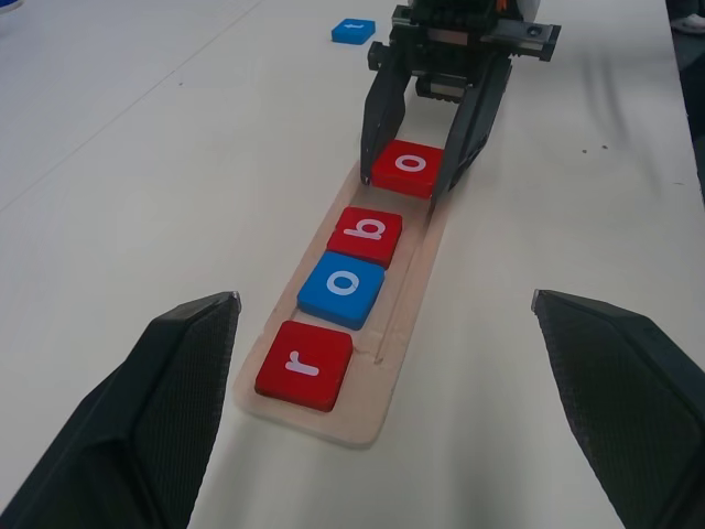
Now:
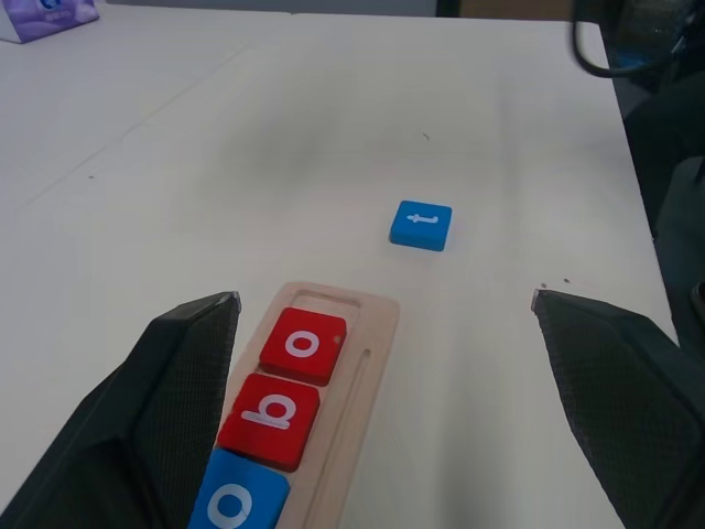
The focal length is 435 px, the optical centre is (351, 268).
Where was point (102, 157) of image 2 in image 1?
[183, 66]
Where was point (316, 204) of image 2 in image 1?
hidden
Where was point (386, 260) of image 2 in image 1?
hidden
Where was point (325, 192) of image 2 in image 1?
hidden
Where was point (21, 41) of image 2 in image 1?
out of view
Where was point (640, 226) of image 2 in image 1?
[686, 115]
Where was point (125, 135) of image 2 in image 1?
[199, 48]
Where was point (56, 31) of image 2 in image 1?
out of view
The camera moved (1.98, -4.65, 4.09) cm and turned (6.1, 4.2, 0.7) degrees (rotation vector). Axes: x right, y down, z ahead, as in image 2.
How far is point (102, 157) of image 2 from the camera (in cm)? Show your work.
Same point in image 1: (183, 66)
Lens distortion: small
Without the rotation = (183, 66) rotated by (-6.1, -4.2, -0.7) degrees = (151, 117)
Disparity in x = 151 − 102 = 49 px
Pixels from centre = 151 − 351 = -200 px
Depth = (focal length × move right − pixels from centre × move ahead) / disparity = (435 × 1.98 − (-200) × 4.09) / 49 = (861.3 − (-818)) / 49 = 1679.3 / 49 = 34.3 cm
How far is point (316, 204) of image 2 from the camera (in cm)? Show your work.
Same point in image 1: hidden, so can't triangulate
Depth by eye ≈ 28.3 cm
